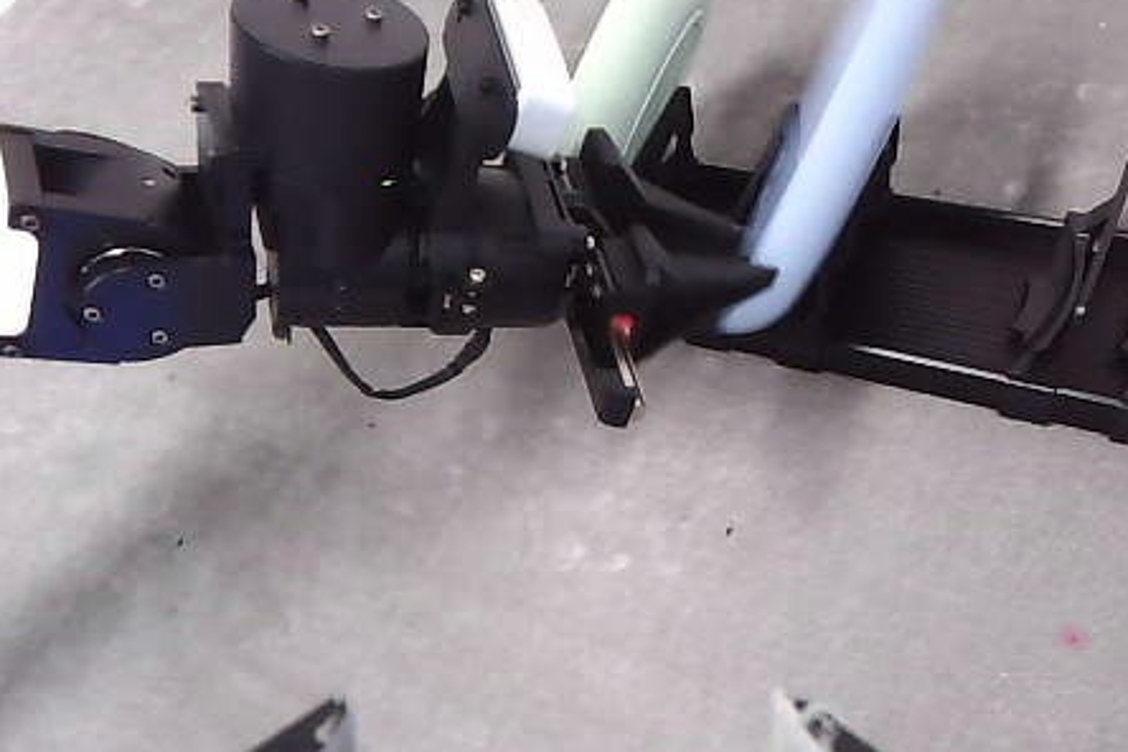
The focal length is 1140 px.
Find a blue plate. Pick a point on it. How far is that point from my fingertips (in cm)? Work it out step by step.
Where the fingertips would meet: at (583, 728), depth: about 13.4 cm
Blue plate: at (847, 115), depth: about 44.6 cm
Ahead = object depth - fingertip depth = 44.6 - 13.4 = 31.2 cm
Right of the fingertips: about 10.2 cm
Down from the fingertips: about -17.8 cm
Straight-line distance = sqrt(ahead^2 + right^2 + down^2) = sqrt(31.2^2 + 10.2^2 + (-17.8)^2) = 37.3 cm
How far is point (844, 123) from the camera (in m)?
0.447
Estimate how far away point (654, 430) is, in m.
0.593
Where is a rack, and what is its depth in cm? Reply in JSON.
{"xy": [1022, 308], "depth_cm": 57.1}
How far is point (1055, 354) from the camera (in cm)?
54.8
